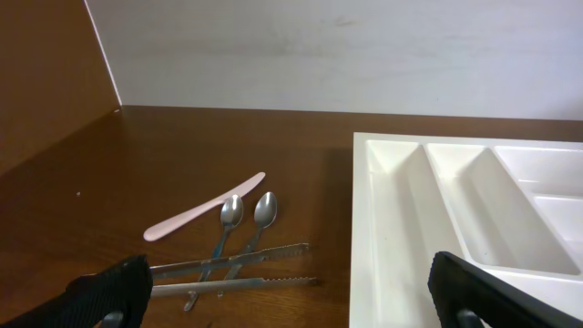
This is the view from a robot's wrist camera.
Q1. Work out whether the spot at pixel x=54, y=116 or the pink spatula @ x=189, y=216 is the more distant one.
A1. the spot at pixel x=54, y=116

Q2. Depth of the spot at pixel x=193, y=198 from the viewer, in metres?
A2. around 0.396 metres

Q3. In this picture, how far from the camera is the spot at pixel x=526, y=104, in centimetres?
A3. around 53.6 centimetres

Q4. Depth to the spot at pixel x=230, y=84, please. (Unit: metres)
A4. around 0.621 metres

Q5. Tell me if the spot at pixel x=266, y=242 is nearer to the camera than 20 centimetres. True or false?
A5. false

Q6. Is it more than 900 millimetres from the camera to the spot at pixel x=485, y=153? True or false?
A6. false

